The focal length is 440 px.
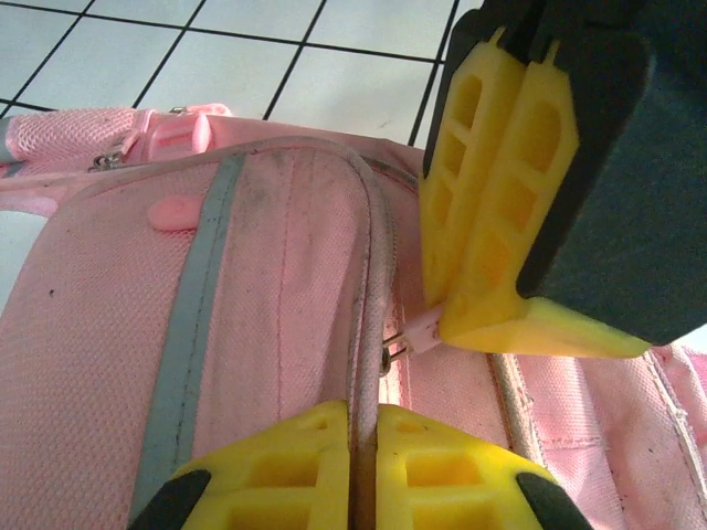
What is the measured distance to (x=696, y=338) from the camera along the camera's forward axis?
0.203 metres

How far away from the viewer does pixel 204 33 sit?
1.106 feet

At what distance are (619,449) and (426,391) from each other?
5.9 cm

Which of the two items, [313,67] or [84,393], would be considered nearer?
[84,393]

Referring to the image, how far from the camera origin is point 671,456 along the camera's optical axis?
115mm

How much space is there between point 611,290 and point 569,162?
2.3 centimetres

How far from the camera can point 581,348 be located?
8.4 centimetres

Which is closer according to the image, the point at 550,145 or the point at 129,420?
the point at 550,145

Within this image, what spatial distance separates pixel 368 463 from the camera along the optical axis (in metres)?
0.070

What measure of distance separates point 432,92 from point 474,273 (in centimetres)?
23.4

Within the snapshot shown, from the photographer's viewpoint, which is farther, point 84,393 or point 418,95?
point 418,95

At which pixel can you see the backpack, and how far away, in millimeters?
(98,352), 111 millimeters

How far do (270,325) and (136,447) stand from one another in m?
0.040

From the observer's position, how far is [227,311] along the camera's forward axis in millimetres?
114

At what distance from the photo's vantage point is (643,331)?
3.04 inches

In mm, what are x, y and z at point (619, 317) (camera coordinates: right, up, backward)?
(46, -9, -74)

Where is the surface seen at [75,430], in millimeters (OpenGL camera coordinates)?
(-64, -38, -101)

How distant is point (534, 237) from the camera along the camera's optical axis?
0.069 m
